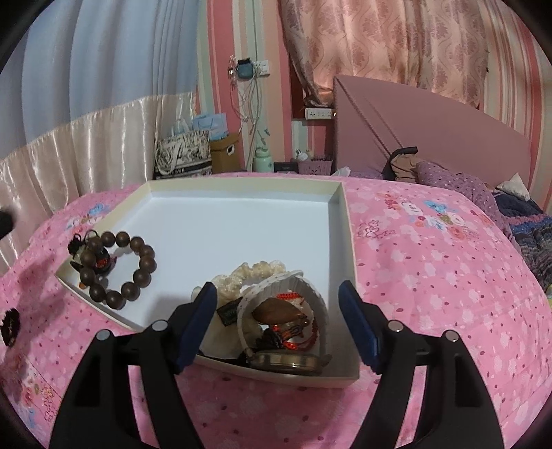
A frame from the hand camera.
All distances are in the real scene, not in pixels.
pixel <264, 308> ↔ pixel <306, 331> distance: 3.2 cm
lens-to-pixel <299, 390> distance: 10.8 cm
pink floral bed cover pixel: <431, 276>
